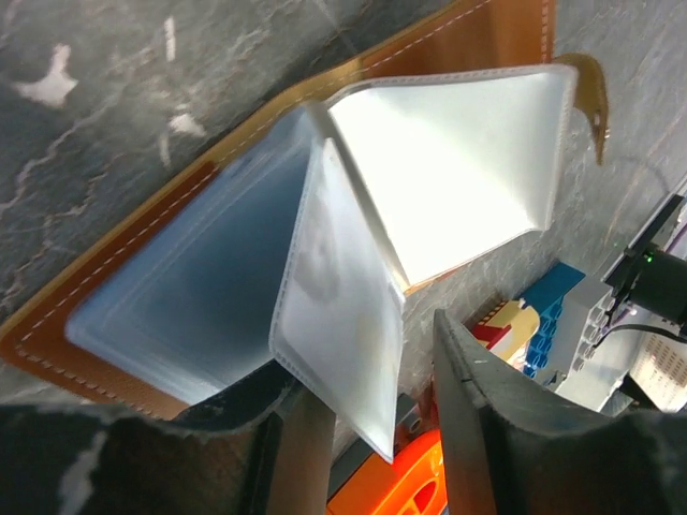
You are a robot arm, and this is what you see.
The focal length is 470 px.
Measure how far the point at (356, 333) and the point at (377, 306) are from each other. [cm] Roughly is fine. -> ~2 centimeters.
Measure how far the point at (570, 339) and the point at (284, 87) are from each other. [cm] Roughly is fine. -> ~26 centimeters.
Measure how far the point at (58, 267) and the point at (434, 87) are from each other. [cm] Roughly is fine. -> ~9 centimeters.
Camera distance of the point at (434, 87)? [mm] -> ~113 millimeters.
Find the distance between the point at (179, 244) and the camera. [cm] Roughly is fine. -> ~11 centimeters.
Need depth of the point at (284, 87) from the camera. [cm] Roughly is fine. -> ~12 centimeters.
